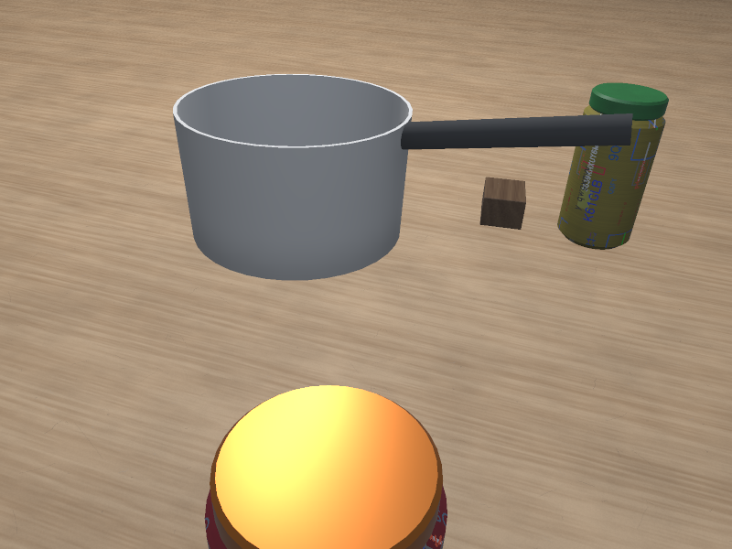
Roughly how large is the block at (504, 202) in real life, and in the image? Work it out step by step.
Physical size ≈ 4.0 cm
Edges: (482, 200), (525, 205)
Apparent size = √((525 − 482)² + (205 − 200)²) = 43 px
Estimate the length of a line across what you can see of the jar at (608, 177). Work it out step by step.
Physical size ≈ 14.4 cm
Edges: (591, 248), (632, 84)
Apparent size = √((632 − 591)² + (248 − 84)²) = 169 px
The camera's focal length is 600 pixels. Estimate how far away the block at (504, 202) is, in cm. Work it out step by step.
Depth = focal length × physical size / apparent size = 600 × 4.0 / 43 = 55.8 cm
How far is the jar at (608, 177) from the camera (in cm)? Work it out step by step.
Depth = focal length × physical size / apparent size = 600 × 14.4 / 169 = 51.1 cm
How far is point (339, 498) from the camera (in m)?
0.199
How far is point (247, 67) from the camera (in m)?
1.056
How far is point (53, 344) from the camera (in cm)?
41.6
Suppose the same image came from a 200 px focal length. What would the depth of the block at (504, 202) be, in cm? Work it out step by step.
Depth = focal length × physical size / apparent size = 200 × 4.0 / 43 = 18.6 cm
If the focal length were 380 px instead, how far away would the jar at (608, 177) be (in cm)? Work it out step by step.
Depth = focal length × physical size / apparent size = 380 × 14.4 / 169 = 32.4 cm
